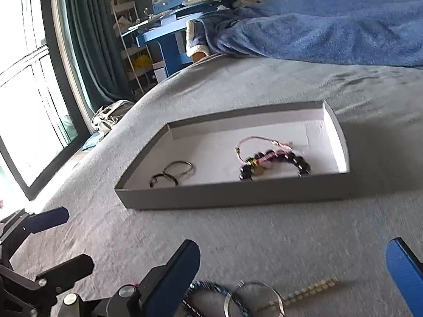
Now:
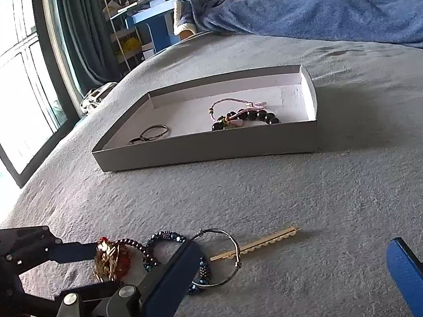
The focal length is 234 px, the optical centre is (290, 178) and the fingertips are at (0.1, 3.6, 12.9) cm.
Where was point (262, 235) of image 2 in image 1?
[302, 286]
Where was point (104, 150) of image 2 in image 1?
[128, 189]
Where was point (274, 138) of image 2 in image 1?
[307, 188]
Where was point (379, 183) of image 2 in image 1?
[407, 230]
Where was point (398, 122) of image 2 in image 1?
[420, 162]
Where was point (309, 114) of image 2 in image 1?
[337, 159]
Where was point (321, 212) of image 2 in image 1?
[355, 261]
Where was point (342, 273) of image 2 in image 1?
out of view
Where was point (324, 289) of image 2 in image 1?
out of view
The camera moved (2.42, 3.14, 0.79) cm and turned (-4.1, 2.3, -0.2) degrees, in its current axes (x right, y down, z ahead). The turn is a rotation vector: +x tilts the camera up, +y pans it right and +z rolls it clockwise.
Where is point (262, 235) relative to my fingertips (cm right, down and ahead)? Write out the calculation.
Same point in image 1: (302, 286)
Lens distortion: too large to triangulate
Depth by eye: about 17.3 cm
Right of the camera: about -2.2 cm
Down from the camera: about 4.4 cm
From the fingertips = (right, down, depth) - fingertips = (-2.2, 4.4, 17.3) - (0.1, 3.6, 12.9) = (-2.3, 0.8, 4.4) cm
Would the fingertips close on that exact spot? no
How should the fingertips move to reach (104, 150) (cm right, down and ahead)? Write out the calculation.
Same point in image 1: (128, 189)
Lens distortion: too large to triangulate
Depth by eye: about 21.8 cm
Right of the camera: about -23.0 cm
Down from the camera: about -3.4 cm
From the fingertips = (right, down, depth) - fingertips = (-23.0, -3.4, 21.8) - (0.1, 3.6, 12.9) = (-23.1, -7.0, 8.9) cm
Would the fingertips close on that exact spot? no
